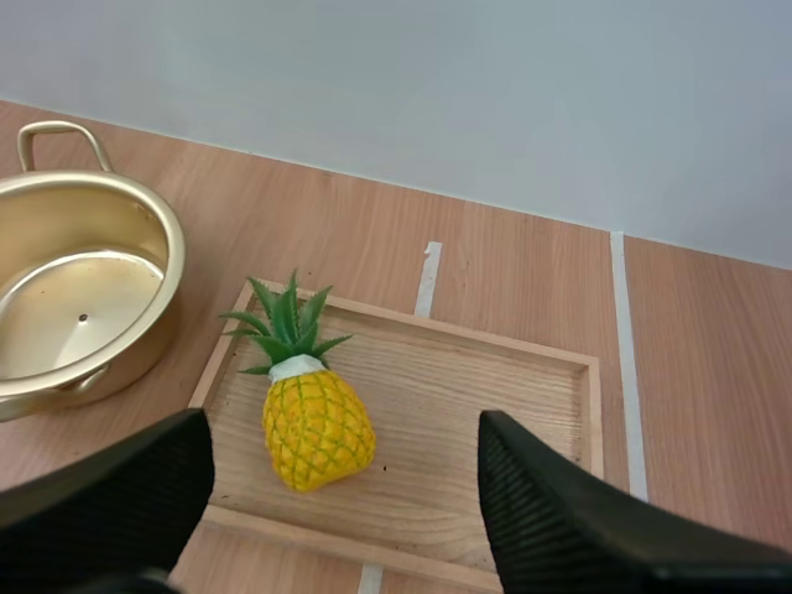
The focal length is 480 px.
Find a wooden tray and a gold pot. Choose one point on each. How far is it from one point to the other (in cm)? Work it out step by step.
Wooden tray: pixel (425, 376), depth ≈ 33.9 cm
Gold pot: pixel (92, 244), depth ≈ 36.3 cm
Difference in the image plane ≈ 27.1 cm
Depth difference = 36.3 - 33.9 = 2.4 cm
Total distance = √(difference in the image plane² + depth difference²) = √(27.1² + 2.4²) = 27.2 cm
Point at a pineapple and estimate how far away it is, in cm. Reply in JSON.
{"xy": [317, 426], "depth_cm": 25.4}
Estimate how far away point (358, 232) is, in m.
0.41
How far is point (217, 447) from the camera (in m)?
0.30
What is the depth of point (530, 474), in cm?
8.1
